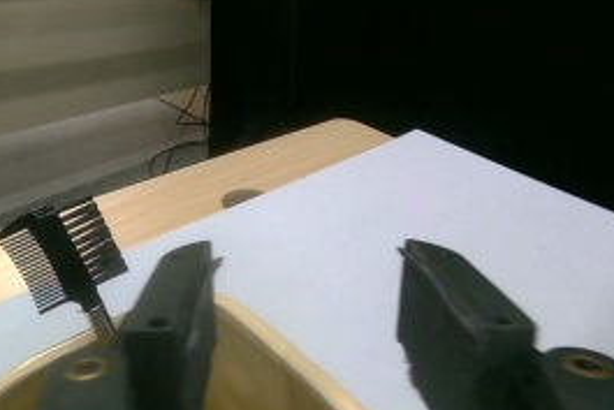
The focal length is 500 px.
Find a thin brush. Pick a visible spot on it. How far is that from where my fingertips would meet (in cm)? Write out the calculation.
Where the fingertips would meet: pixel (303, 283), depth ~ 11.4 cm
Thin brush: pixel (63, 251), depth ~ 12.6 cm
Forward = object depth - fingertip depth = 12.6 - 11.4 = 1.2 cm
Right of the fingertips ~ -5.9 cm
Down from the fingertips ~ -0.7 cm
Straight-line distance = sqrt(forward**2 + right**2 + down**2) = sqrt(1.2**2 + (-5.9)**2 + (-0.7)**2) = 6.1 cm
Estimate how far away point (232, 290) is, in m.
0.323
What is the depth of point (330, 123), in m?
0.612
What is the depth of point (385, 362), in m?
0.290
